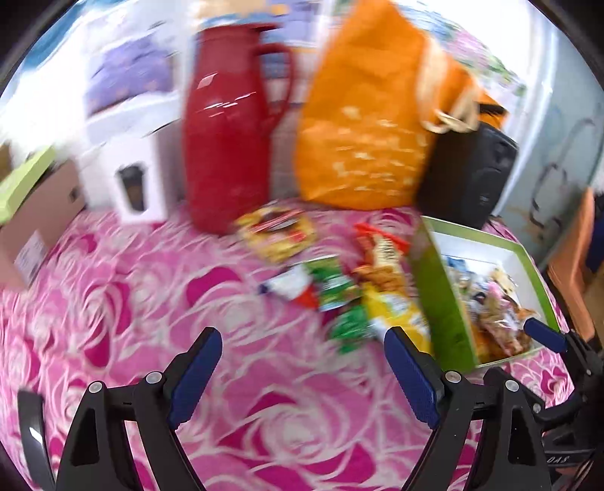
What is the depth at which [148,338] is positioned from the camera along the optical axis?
18.7 centimetres

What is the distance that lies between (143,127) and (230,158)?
183mm

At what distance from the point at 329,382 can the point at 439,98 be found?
0.408 metres

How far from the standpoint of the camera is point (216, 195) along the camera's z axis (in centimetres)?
27.4

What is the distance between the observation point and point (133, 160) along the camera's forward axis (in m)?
0.232

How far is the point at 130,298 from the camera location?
0.682ft

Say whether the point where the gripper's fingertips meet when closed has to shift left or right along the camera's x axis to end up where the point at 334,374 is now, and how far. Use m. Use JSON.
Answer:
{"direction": "right", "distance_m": 0.029}

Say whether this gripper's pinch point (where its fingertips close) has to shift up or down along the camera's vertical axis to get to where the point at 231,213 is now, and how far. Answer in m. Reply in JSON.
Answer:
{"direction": "up", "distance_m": 0.100}

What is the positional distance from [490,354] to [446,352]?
0.073 metres

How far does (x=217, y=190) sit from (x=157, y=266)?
12.0 cm

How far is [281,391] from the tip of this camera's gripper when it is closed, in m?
0.094

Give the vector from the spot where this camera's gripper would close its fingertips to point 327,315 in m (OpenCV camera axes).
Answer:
(0.026, 0.020, 0.112)

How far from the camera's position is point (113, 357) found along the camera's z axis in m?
0.163

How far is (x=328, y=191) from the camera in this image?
309 millimetres

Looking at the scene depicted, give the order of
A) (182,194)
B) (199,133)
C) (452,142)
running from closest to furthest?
(199,133) → (452,142) → (182,194)

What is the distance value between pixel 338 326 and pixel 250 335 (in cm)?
8.3

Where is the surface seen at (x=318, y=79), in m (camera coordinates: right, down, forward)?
(0.017, -0.201, 0.195)

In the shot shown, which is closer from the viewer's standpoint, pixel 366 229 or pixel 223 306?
pixel 223 306

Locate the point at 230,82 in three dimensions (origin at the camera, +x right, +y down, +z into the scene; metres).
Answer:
(-0.079, -0.198, 0.189)

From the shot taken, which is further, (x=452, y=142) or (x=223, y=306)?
(x=452, y=142)

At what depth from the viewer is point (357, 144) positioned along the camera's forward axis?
278 millimetres

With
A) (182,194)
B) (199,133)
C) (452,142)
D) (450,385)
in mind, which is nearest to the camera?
(450,385)

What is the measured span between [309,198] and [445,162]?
0.783 ft

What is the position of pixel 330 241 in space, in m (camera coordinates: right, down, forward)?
(0.037, -0.030, 0.314)

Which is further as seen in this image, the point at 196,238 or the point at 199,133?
the point at 196,238

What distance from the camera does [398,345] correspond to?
9.3cm

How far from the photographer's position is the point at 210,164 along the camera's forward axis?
24.7cm
